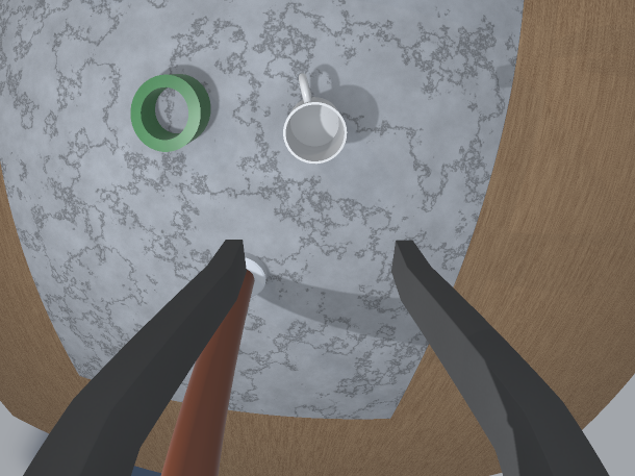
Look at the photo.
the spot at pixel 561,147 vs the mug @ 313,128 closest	mug @ 313,128
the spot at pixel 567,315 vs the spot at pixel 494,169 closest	spot at pixel 494,169
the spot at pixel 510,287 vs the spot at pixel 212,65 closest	spot at pixel 212,65
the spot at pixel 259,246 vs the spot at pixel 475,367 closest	spot at pixel 475,367
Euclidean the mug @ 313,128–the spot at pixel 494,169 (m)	1.247
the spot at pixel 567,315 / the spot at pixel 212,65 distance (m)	2.601
